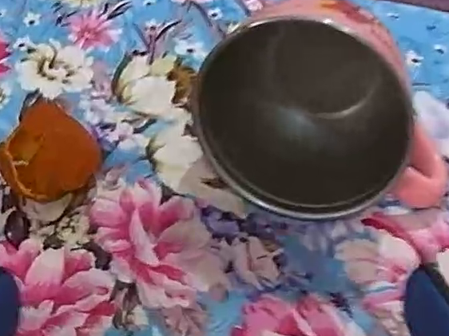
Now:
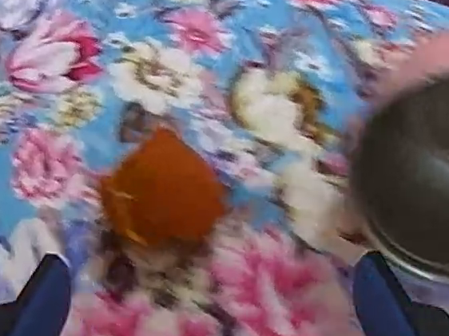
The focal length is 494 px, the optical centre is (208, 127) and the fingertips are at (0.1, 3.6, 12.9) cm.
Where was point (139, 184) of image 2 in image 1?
[27, 148]
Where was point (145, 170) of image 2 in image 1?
[31, 135]
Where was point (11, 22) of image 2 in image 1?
out of view
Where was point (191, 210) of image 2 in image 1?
[69, 166]
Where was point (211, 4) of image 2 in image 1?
[104, 7]
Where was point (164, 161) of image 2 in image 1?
[45, 125]
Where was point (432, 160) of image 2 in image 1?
[272, 108]
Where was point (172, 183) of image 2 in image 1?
[52, 144]
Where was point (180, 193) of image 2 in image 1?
[59, 153]
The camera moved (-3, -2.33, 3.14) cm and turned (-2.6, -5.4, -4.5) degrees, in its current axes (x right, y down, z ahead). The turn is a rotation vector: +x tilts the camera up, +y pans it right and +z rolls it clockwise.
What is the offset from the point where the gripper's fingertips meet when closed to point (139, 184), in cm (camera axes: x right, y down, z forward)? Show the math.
In image 1: (27, 148)
Lens distortion: small
With the camera's turn undone = (27, 148) rotated by (2.6, 5.4, 4.5) degrees = (78, 113)
Disparity in y = 113 - 184 = -71 px
Pixels from centre = 113 - 127 = -14 px
Depth = (focal length · move down - pixels from centre · move ahead) / disparity = (494 · (-2.33) - (-14) · 3.14) / (-71) = (-1151.02 - (-43.96)) / (-71) = -1107.06 / (-71) = 15.6 cm
Right of the camera = (x - centre x) · depth / focal length = (139 - 208) · 15.6 / 494 = -2.2 cm
Down from the camera = (y - centre y) · depth / focal length = (184 - 127) · 15.6 / 494 = 1.8 cm
From the fingertips = (right, down, depth) - fingertips = (-2.2, 1.8, 15.6) - (0.1, 3.6, 12.9) = (-2.3, -1.8, 2.7) cm
Between the fingers? no
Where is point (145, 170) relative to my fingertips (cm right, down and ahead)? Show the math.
In image 1: (31, 135)
Lens distortion: small
With the camera's turn undone = (31, 135) rotated by (2.6, 5.4, 4.5) degrees = (83, 101)
Disparity in y = 101 - 170 = -69 px
Pixels from centre = 101 - 127 = -26 px
Depth = (focal length · move down - pixels from centre · move ahead) / disparity = (494 · (-2.33) - (-26) · 3.14) / (-69) = (-1151.02 - (-81.64)) / (-69) = -1069.38 / (-69) = 15.5 cm
Right of the camera = (x - centre x) · depth / focal length = (145 - 208) · 15.5 / 494 = -2.0 cm
Down from the camera = (y - centre y) · depth / focal length = (170 - 127) · 15.5 / 494 = 1.3 cm
From the fingertips = (right, down, depth) - fingertips = (-2.0, 1.3, 15.5) - (0.1, 3.6, 12.9) = (-2.1, -2.3, 2.6) cm
Between the fingers? no
